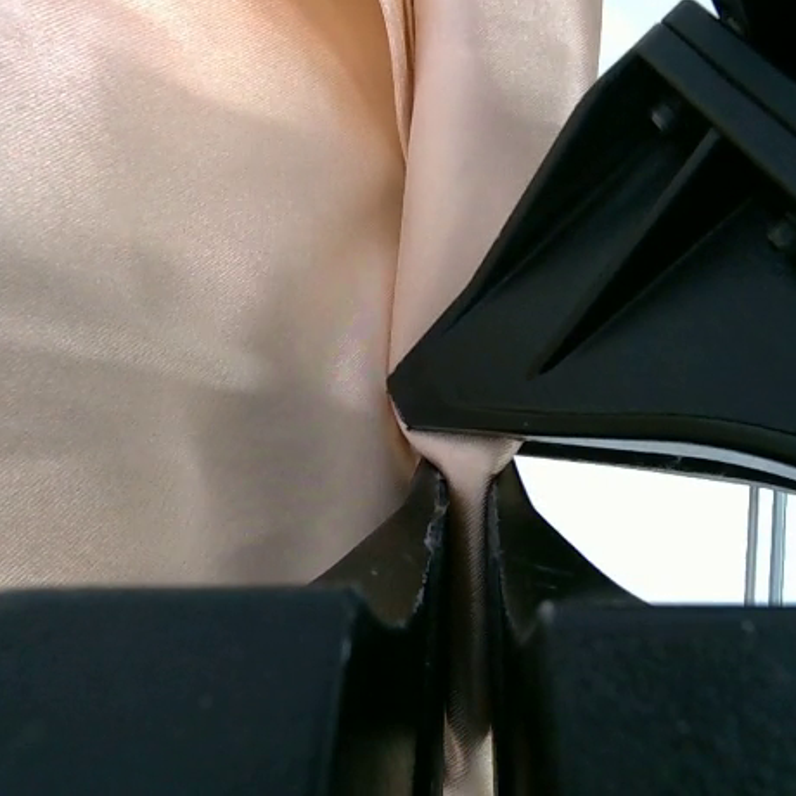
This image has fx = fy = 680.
the beige cloth at pixel (205, 189) left-right relation to gripper: left
the beige cloth at pixel (205, 189) approach depth from the gripper tips (millimetres): 28
